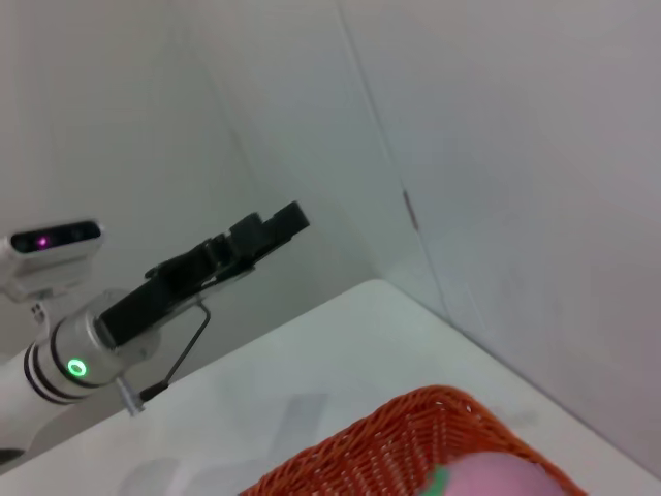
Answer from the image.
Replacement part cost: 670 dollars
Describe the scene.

A white robot arm with a black gripper and a mounted camera reaches in from the left over a white table. A reddish-orange woven basket sits at the bottom, with a pink rounded object and a bit of green in it. Plain pale walls fill the background.

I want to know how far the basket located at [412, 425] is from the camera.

approximately 47.2cm

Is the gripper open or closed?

The black gripper on the arm at the left looks closed, though its fingertips are hard to make out.

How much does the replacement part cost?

670 dollars

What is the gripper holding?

Nothing that can be seen

